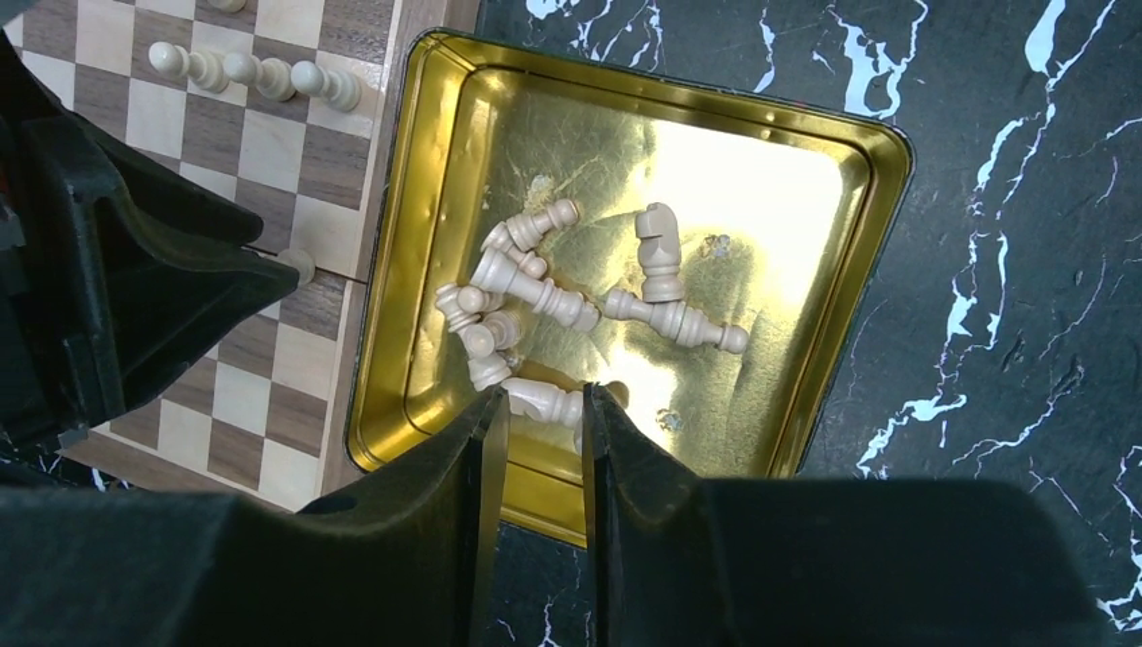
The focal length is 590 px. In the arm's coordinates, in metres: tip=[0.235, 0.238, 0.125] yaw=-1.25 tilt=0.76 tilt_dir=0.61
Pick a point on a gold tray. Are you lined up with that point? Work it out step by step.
Gold tray: pixel (533, 128)
Going straight down, the gripper lands at: (615, 334)
Gap right in the image ≈ -0.034 m
Gap up in the image ≈ 0.085 m
Image right, in the arm's axes = (cos(yaw), sin(yaw)) = (cos(-1.25), sin(-1.25)) = (0.315, -0.949)
Image up, in the arm's axes = (-sin(yaw), cos(yaw)) = (0.949, 0.315)
Move = gap right × image right + gap up × image up = -0.034 × (0.315, -0.949) + 0.085 × (0.949, 0.315) = (0.070, 0.059) m
Goal = tip + move = (0.235, 0.238) + (0.070, 0.059) = (0.305, 0.297) m
Length of the move = √(0.070² + 0.059²) = 0.092 m
Lined up (within 0.02 m)? 0.092 ≥ 0.02, so no
